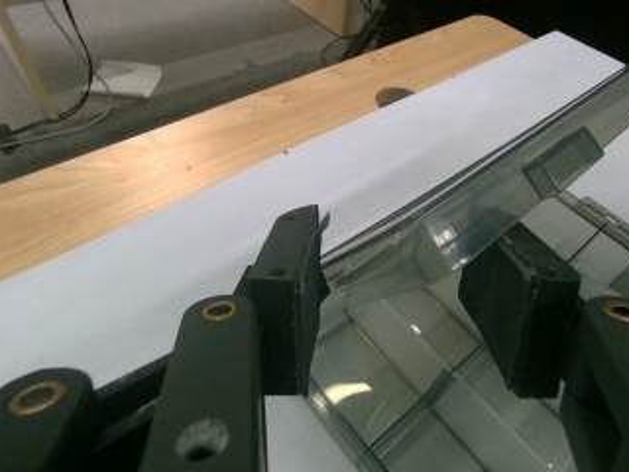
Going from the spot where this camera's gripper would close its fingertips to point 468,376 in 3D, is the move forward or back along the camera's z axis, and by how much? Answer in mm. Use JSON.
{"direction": "forward", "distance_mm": 108}

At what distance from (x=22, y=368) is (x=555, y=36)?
22.53 inches

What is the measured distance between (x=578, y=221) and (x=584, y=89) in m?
0.235

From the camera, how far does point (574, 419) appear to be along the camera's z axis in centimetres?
6.5

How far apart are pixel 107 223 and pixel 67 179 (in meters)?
0.055

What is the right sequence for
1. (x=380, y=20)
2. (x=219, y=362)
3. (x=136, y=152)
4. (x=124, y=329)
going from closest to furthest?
(x=219, y=362) → (x=124, y=329) → (x=136, y=152) → (x=380, y=20)

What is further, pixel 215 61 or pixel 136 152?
pixel 215 61

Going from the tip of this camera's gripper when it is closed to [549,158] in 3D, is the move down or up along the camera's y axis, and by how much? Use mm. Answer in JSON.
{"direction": "up", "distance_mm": 18}

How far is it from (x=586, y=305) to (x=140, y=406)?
0.234ft

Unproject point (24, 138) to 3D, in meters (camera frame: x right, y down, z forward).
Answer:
(-0.868, -0.293, 1.352)

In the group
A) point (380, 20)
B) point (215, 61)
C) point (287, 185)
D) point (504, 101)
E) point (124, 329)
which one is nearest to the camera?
point (124, 329)

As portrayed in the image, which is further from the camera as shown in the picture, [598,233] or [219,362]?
[598,233]

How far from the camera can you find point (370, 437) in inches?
7.85

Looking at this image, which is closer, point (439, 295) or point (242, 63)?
point (439, 295)

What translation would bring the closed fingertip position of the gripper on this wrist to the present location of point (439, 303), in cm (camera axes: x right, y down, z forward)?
(5.4, 3.8, 13.4)

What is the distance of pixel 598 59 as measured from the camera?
1.451 ft

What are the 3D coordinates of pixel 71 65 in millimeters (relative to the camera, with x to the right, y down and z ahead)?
(-865, -610, 1596)

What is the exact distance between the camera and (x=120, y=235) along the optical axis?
266 millimetres

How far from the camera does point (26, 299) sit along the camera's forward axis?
0.237 meters

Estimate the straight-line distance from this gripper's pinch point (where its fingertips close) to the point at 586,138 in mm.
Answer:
51

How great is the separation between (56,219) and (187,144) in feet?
0.357

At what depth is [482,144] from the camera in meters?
0.343

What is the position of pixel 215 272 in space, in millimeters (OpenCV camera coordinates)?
(-57, 21, 253)

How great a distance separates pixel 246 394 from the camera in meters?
0.055

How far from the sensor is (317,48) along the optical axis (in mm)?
1789

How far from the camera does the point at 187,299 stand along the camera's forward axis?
24.2 cm

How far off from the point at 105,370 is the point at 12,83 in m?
1.688
